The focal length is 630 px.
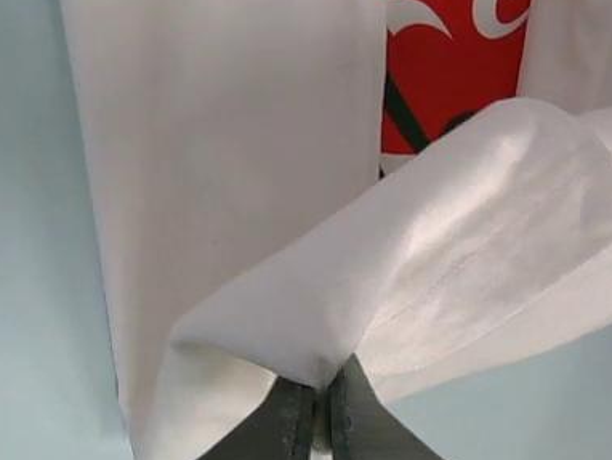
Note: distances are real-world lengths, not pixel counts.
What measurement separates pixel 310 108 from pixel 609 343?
0.739 ft

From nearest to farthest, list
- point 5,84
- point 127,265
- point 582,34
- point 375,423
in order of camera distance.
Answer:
point 375,423 < point 5,84 < point 127,265 < point 582,34

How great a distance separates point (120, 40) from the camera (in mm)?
173

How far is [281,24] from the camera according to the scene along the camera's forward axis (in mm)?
187

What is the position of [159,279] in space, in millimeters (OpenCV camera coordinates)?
(-47, 16, 201)

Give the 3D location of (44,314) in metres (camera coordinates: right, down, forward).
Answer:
(-0.080, 0.026, 0.191)

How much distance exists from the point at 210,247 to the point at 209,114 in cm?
4.3

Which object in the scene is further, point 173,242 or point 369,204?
point 173,242

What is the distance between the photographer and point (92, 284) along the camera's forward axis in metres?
0.194

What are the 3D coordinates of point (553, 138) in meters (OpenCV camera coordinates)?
(0.064, -0.024, 0.161)

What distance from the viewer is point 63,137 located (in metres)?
0.177

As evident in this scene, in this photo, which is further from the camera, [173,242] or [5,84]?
[173,242]

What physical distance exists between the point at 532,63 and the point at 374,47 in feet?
0.226

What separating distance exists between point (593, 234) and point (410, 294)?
58 millimetres

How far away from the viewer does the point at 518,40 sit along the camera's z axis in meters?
0.228

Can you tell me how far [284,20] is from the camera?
0.613 ft

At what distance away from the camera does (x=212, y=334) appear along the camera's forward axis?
126 mm

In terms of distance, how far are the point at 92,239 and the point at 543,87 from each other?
0.555 ft

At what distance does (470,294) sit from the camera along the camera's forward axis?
167 mm

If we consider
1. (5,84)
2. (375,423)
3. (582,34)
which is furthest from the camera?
(582,34)

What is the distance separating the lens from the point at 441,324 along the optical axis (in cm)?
16.6

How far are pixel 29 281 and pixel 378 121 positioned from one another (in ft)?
0.398

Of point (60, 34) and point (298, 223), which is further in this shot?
point (298, 223)
